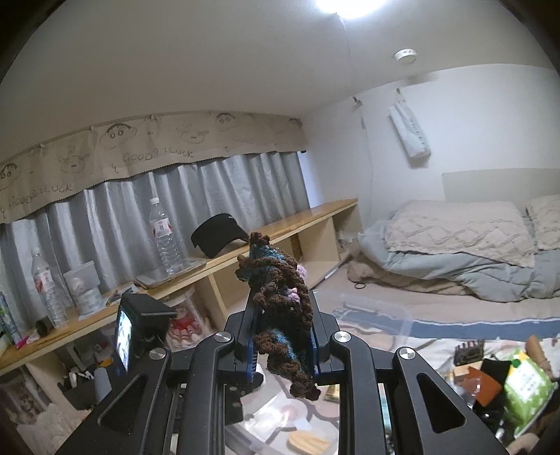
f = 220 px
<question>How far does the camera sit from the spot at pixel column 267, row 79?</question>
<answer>Somewhere near 74.7 centimeters.</answer>
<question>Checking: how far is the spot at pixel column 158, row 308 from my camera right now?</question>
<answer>Close to 14.1 centimeters.</answer>
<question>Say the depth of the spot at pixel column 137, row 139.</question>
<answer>Somewhere near 66.8 centimeters.</answer>
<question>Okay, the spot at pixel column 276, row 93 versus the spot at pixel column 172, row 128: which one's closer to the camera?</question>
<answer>Looks like the spot at pixel column 172, row 128.</answer>
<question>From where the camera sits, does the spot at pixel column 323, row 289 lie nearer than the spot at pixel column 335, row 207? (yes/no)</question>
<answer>yes</answer>
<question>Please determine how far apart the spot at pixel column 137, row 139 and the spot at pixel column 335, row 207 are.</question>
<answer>approx 102.5 centimeters</answer>
